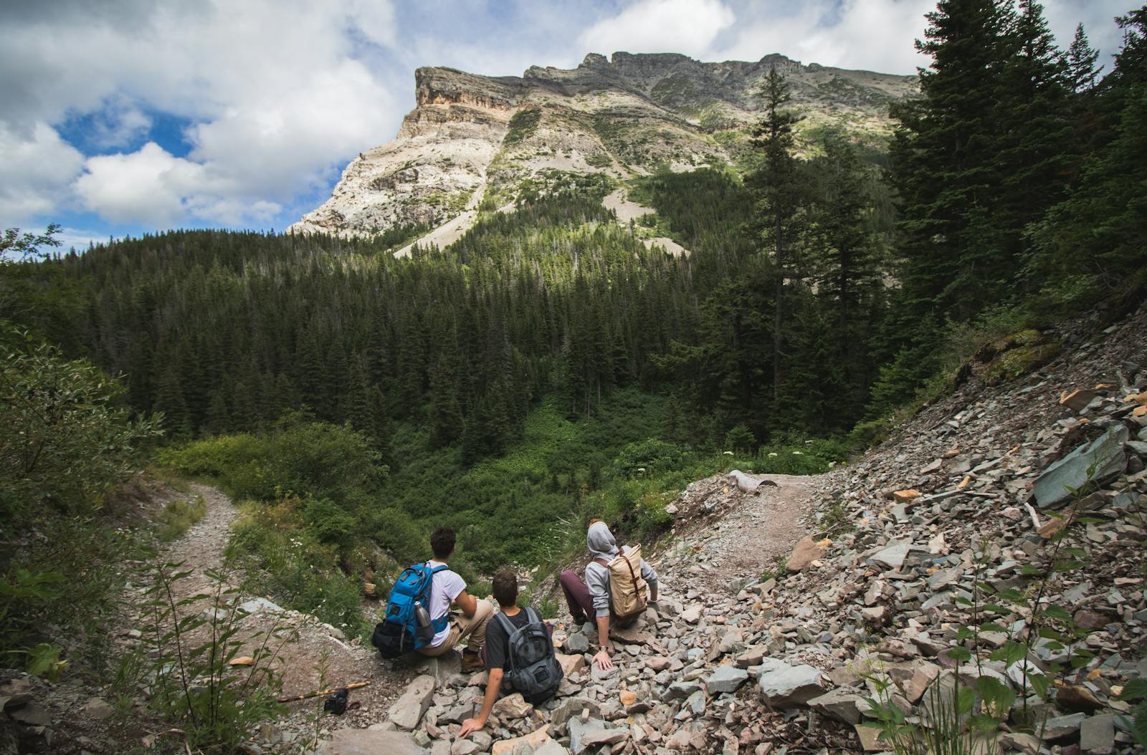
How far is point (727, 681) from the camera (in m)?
3.82
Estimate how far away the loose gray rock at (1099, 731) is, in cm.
207.2
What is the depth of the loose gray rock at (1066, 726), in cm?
220.1
